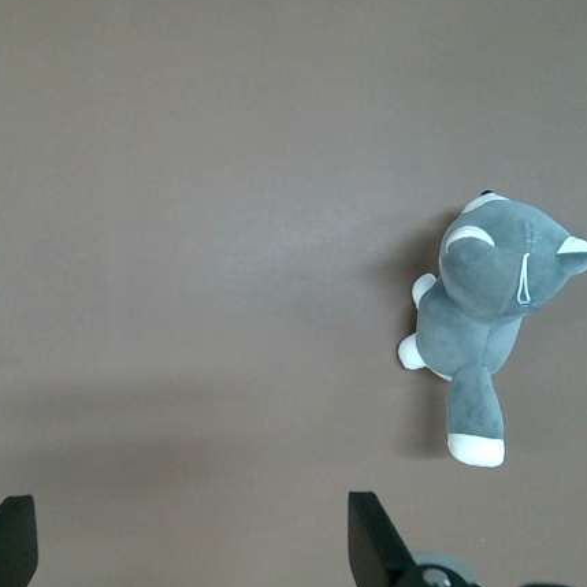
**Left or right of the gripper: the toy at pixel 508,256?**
right

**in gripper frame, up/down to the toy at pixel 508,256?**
7.1 cm up

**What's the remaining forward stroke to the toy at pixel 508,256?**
31.8 cm

